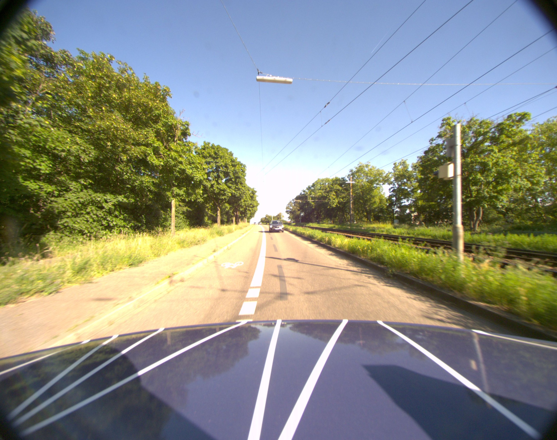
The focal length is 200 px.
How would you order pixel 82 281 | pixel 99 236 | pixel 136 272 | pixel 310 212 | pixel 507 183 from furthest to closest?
pixel 310 212 > pixel 507 183 > pixel 99 236 > pixel 136 272 > pixel 82 281

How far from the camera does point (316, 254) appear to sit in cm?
1042

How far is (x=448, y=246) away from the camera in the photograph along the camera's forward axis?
11878 mm

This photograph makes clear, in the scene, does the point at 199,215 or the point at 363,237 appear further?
the point at 199,215

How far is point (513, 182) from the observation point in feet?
48.3

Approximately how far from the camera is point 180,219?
71.5ft

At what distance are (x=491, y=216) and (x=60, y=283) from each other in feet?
116

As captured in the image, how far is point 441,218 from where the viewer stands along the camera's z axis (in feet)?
98.5

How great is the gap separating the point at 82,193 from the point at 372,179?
4717 cm

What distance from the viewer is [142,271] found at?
636cm

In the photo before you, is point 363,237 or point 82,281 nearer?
point 82,281

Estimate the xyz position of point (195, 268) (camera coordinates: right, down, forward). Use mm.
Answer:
(-2931, 1596, 6833)

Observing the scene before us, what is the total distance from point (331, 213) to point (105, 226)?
1775 inches

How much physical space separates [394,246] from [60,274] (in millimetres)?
15370

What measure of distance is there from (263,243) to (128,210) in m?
9.44

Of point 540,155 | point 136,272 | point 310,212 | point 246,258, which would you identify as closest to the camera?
point 136,272

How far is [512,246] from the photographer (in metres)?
9.35

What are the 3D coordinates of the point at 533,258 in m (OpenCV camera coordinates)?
(10.35, 1.50, 7.97)

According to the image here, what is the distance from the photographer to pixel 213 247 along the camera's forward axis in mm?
11813

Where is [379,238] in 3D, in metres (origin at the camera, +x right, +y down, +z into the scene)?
(9.52, 1.56, 18.71)

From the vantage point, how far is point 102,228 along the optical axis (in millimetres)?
12650

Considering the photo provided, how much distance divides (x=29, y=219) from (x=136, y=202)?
6067mm

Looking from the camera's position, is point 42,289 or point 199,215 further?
point 199,215
